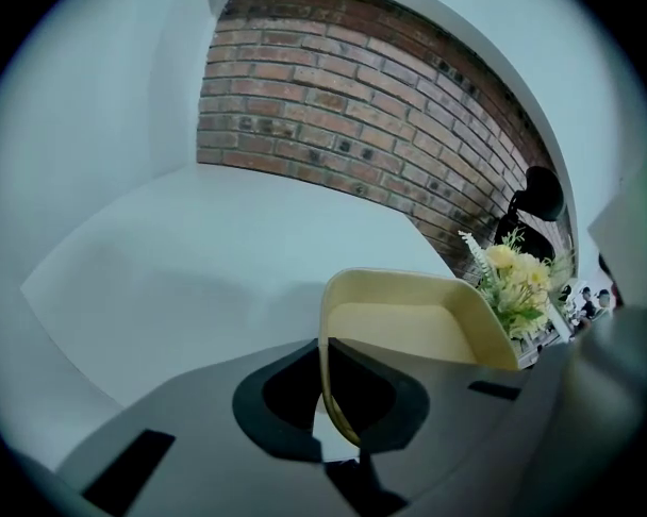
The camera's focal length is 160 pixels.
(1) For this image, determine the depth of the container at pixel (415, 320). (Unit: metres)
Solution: 0.158 metres
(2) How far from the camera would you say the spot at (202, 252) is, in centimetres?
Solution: 18.0 centimetres
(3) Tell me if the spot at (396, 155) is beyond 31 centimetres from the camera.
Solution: yes
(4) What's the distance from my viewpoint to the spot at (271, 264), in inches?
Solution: 7.9 inches
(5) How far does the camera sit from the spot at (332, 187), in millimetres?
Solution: 533 millimetres
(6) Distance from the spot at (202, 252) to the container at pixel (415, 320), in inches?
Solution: 10.7 inches
